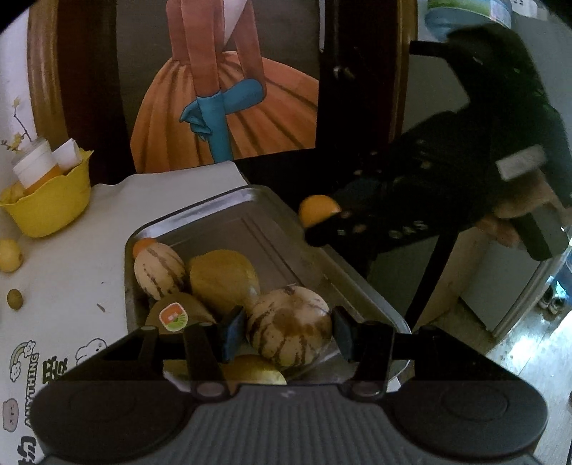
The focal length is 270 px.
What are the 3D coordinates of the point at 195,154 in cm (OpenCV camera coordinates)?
(-27.9, -28.0, 73.1)

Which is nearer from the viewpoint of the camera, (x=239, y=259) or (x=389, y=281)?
(x=239, y=259)

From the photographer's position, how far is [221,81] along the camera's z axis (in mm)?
626

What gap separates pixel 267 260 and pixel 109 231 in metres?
0.26

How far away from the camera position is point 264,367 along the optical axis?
137 mm

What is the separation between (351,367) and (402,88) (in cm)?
72.6

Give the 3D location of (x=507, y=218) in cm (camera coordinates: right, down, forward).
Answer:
(14.7, -2.0, 13.1)

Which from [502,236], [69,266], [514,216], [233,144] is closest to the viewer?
[514,216]

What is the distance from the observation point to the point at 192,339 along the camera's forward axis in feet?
0.30

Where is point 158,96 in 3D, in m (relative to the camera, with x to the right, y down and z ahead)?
(-0.358, -0.417, 0.580)

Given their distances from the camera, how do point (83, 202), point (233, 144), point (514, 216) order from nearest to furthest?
point (514, 216) < point (83, 202) < point (233, 144)

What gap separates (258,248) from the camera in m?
0.29

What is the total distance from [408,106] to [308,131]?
35.0cm

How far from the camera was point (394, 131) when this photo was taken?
681 mm

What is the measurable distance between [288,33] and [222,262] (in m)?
0.77

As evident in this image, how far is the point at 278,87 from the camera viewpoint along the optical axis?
70.1cm

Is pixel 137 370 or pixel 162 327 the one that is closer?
pixel 137 370

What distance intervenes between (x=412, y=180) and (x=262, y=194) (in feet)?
0.79

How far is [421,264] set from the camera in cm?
72.6

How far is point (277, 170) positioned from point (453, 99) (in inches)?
23.65

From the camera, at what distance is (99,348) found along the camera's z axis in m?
0.18

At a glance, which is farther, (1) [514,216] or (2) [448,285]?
(2) [448,285]

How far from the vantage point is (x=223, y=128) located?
2.345ft
